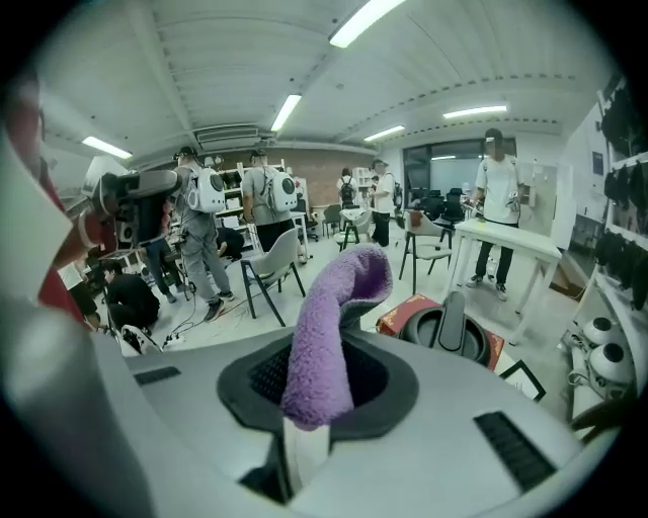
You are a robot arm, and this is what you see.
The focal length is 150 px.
farther from camera: the surface at (256, 296) than the surface at (381, 118)? (Y/N)
N
Give the depth of the surface at (399, 247) relative to the camera. Give it in m. Leave out the unit.
2.72
What's the camera depth reading for the surface at (429, 268) (m)? Leave out the unit.
1.70
Give the 3D distance separating the surface at (288, 160) and the surface at (429, 268). Give it in m. Leave out the unit.
4.27
does the camera sit more than 2 meters from the surface at (367, 177)
(Y/N)
Y
Hey, which is nearer the camera, the surface at (273, 206) or the surface at (288, 160)?
surface at (273, 206)
